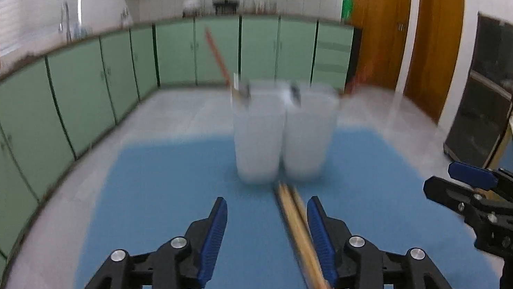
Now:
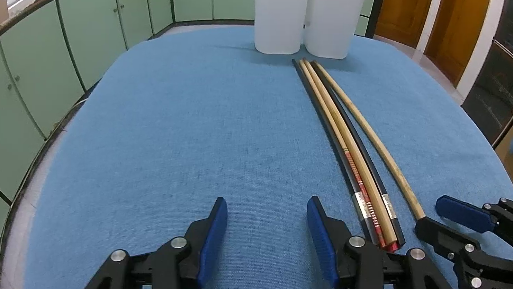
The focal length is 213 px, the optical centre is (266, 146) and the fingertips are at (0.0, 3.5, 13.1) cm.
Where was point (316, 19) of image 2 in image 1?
[292, 142]
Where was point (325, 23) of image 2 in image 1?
[300, 145]
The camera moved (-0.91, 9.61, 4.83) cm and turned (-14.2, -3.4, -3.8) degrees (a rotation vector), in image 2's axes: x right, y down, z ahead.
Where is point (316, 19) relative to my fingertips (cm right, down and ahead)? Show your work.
Match in image 1: (292, 142)
Lens distortion: too large to triangulate
Estimated depth ≈ 24.4 cm
Right of the camera ≈ 6.7 cm
Down from the camera ≈ -17.0 cm
Offset = (right, down, depth) - fingertips = (6.7, -17.0, 24.4) - (0.0, 3.5, 13.1) = (6.7, -20.5, 11.3) cm
Between the fingers? no
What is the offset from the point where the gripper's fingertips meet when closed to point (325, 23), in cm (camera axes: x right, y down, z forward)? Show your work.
Match in image 1: (300, 145)
Lens distortion: too large to triangulate
Estimated depth ≈ 24.4 cm
Right of the camera ≈ 7.9 cm
Down from the camera ≈ -16.6 cm
Offset = (right, down, depth) - fingertips = (7.9, -16.6, 24.4) - (0.0, 3.5, 13.1) = (7.9, -20.1, 11.3) cm
Between the fingers? no
